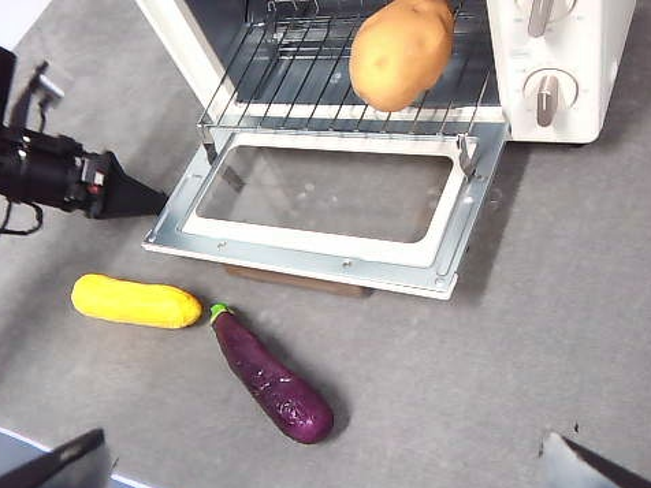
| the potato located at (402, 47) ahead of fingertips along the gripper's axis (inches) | 14 |
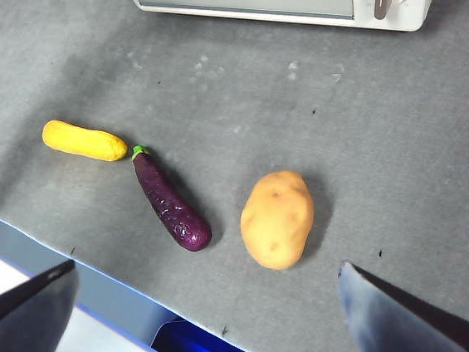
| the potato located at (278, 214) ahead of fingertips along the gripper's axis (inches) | 7 |
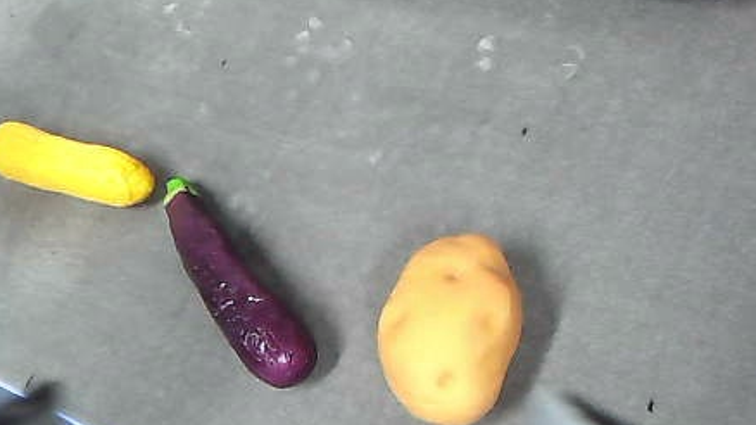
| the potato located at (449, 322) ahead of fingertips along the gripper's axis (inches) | 8 |
